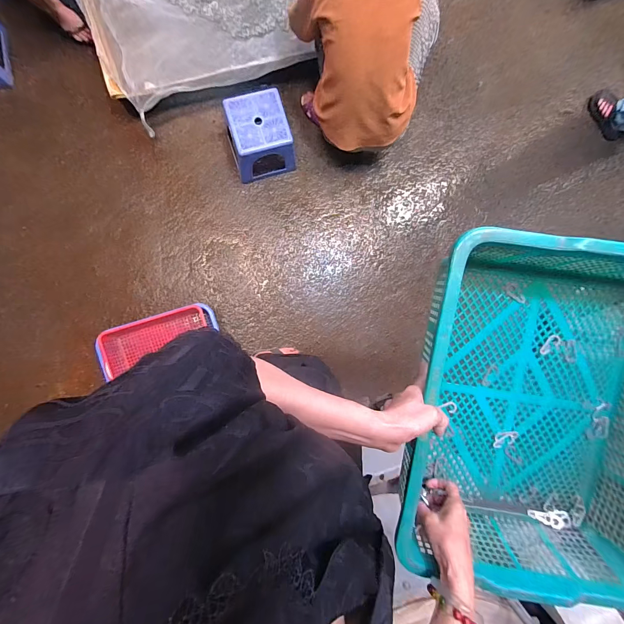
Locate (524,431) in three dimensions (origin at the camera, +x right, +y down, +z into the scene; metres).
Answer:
(0.356, 0.199, 0.513)

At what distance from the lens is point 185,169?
1330 mm

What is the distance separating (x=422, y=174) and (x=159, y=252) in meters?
1.235

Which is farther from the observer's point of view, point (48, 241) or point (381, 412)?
point (48, 241)

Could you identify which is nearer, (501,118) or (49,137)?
(49,137)

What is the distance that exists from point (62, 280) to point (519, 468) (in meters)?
1.630

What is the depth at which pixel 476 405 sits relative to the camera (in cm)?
51.2

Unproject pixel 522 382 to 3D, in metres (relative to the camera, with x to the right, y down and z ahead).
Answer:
(0.346, 0.116, 0.504)

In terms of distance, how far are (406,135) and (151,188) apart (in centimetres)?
116.7

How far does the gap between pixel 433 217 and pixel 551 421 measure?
1.128 meters

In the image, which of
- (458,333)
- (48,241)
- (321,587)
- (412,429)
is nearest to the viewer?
(321,587)

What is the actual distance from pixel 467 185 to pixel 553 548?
1.415 m

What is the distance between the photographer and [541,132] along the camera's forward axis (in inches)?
58.57

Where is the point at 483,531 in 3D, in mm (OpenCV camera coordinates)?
(280, 359, 502)

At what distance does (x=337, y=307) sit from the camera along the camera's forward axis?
139.6 centimetres

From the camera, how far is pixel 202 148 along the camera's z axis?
4.352ft

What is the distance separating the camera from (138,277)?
1.301 meters

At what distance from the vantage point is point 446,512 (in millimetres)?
441

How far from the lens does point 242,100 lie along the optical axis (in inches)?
44.98

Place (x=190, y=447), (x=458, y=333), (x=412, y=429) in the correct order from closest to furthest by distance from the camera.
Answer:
(x=190, y=447) → (x=412, y=429) → (x=458, y=333)

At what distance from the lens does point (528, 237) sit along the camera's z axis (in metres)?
0.365

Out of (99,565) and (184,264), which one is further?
(184,264)

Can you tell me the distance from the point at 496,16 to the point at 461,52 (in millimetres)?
235
